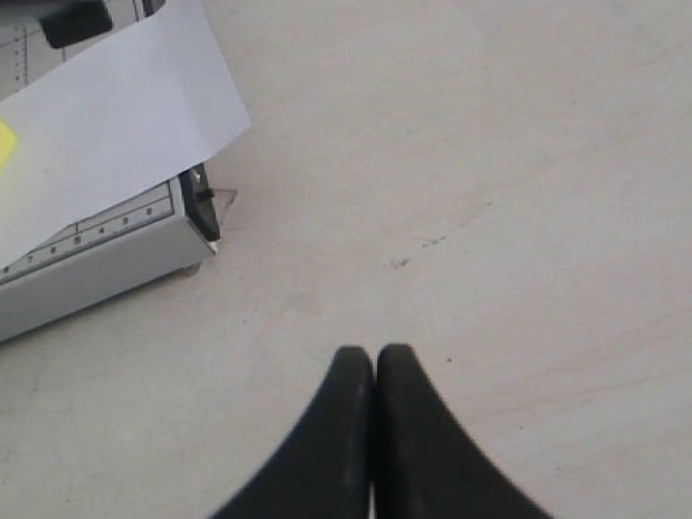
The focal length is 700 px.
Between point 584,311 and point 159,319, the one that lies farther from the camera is point 159,319.
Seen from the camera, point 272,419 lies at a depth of 26.6 centimetres.
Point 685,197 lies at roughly 26.4 centimetres from the camera.
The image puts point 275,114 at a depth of 34.1 centimetres.
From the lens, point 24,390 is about 30.1 centimetres away.
